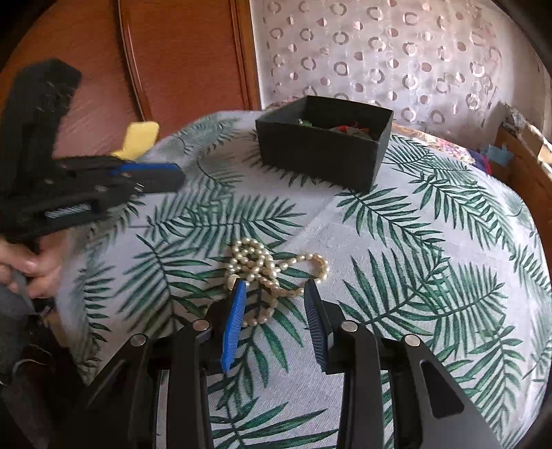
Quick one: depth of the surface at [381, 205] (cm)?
18.0

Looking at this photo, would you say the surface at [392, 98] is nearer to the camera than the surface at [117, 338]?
no

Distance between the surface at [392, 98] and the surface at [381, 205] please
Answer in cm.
197.5

